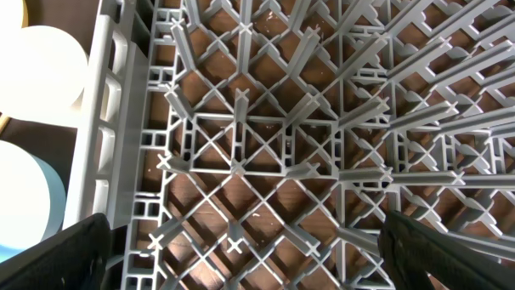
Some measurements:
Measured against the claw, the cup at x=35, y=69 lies left.
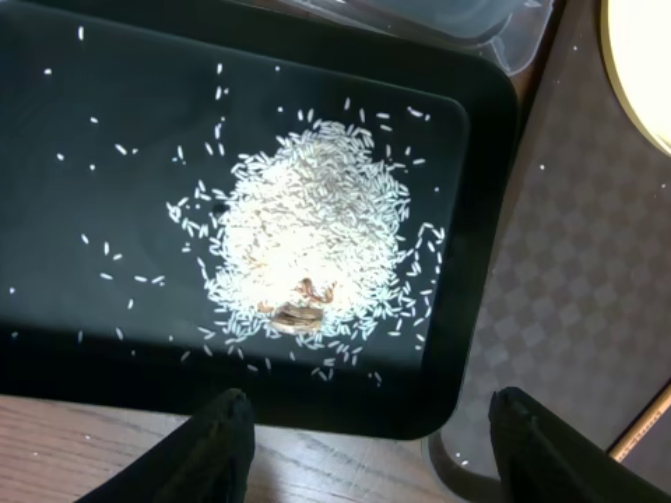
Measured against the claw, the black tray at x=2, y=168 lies left.
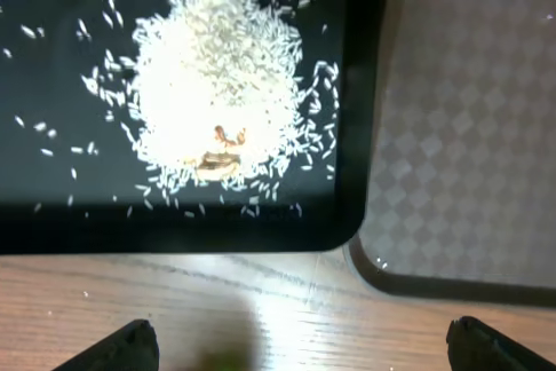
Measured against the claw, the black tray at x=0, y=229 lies left.
